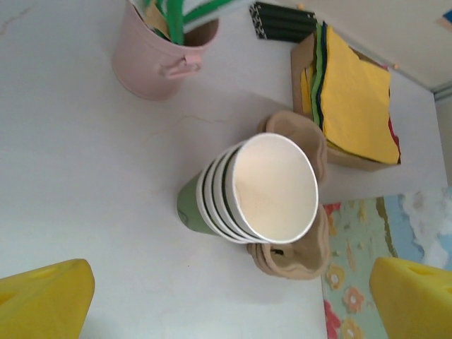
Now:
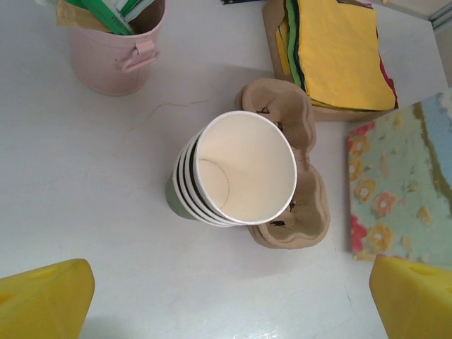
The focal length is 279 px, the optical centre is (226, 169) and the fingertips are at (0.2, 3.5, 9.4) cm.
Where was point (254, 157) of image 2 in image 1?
[277, 181]
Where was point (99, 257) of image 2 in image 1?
[100, 253]
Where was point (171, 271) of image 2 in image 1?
[166, 281]
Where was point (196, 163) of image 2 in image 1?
[232, 173]
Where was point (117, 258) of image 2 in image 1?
[117, 258]
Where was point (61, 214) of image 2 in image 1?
[70, 201]
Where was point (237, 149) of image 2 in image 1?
[262, 170]
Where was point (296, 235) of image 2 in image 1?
[296, 266]
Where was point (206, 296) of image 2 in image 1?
[196, 314]
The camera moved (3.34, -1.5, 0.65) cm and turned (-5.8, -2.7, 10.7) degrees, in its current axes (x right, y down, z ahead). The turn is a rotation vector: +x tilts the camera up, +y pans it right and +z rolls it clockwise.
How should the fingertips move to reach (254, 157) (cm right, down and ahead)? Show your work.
Match in image 1: (277, 181)
Lens distortion: small
Corrected for the turn = (277, 181) rotated by (5.8, 2.7, -10.7) degrees = (290, 142)
Parallax in x = 290 − 254 = 36 px
Pixels from centre = 290 − 226 = 64 px
Depth = (focal length × move right − pixels from centre × move ahead) / parallax = (279 × 3.34 − 64 × 0.65) / 36 = (931.86 − 41.6) / 36 = 890.26 / 36 = 24.7 cm
Right of the camera = (x − centre x) × depth / focal length = (254 − 226) × 24.7 / 279 = 2.5 cm
Down from the camera = (y − centre y) × depth / focal length = (157 − 169) × 24.7 / 279 = -1.1 cm
From the fingertips = (right, down, depth) − fingertips = (2.5, -1.1, 24.7) − (0.2, 3.5, 9.4) = (2.3, -4.6, 15.3) cm
Between the fingers? no
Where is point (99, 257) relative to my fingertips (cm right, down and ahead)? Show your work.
Match in image 1: (100, 253)
Lens distortion: small
Corrected for the turn = (100, 253) rotated by (5.8, 2.7, -10.7) degrees = (133, 241)
Parallax in x = 133 − 99 = 34 px
Pixels from centre = 133 − 226 = -93 px
Depth = (focal length × move right − pixels from centre × move ahead) / parallax = (279 × 3.34 − (-93) × 0.65) / 34 = (931.86 − (-60.45)) / 34 = 992.31 / 34 = 29.2 cm
Right of the camera ≈ -13.4 cm
Down from the camera ≈ 9.4 cm
From the fingertips = (right, down, depth) − fingertips = (-13.4, 9.4, 29.2) − (0.2, 3.5, 9.4) = (-13.6, 5.9, 19.8) cm
Between the fingers? no
